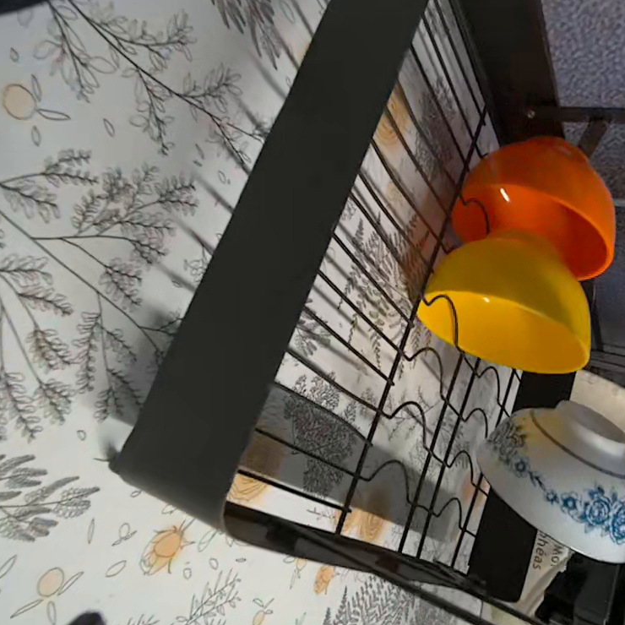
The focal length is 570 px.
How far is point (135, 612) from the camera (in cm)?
23.0
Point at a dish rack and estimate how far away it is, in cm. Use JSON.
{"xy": [310, 426], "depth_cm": 31.2}
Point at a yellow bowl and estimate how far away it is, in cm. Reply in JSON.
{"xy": [502, 289], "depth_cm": 31.4}
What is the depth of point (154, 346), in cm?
21.7
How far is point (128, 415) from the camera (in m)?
0.212
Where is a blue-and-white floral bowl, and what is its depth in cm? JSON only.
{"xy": [552, 458], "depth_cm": 33.5}
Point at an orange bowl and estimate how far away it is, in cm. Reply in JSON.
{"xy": [535, 187], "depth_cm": 33.3}
